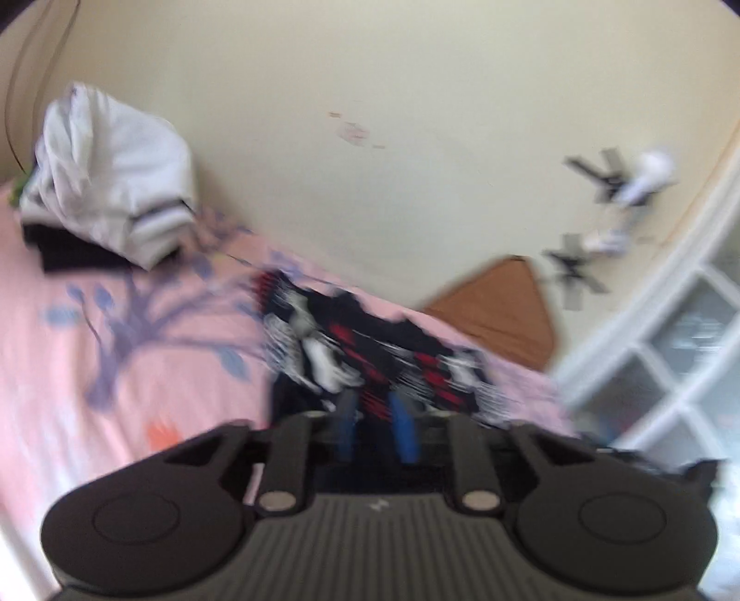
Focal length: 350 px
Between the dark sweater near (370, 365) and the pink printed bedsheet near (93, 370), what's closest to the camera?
The pink printed bedsheet.

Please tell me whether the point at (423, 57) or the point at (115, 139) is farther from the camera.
The point at (423, 57).

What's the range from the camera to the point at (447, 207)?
~514 mm.

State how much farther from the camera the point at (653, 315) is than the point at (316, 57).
~306 mm.

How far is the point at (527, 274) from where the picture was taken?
~600 mm.

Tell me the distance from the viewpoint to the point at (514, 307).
~642 mm.

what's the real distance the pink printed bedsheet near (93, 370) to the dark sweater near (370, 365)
~270 mm.

